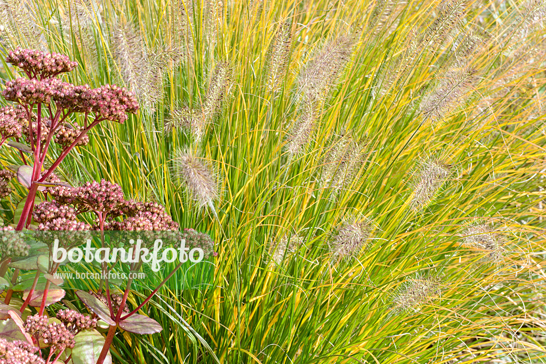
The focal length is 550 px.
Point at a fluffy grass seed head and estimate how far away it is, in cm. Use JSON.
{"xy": [137, 64], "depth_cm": 68.1}
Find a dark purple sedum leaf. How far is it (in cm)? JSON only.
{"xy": [140, 324], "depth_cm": 55.0}
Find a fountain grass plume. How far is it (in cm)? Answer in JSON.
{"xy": [213, 99], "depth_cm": 69.4}
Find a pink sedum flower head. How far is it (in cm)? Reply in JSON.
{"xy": [40, 63], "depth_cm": 53.4}
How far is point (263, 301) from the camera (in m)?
0.717
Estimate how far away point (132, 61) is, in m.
0.678
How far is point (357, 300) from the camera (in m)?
0.748
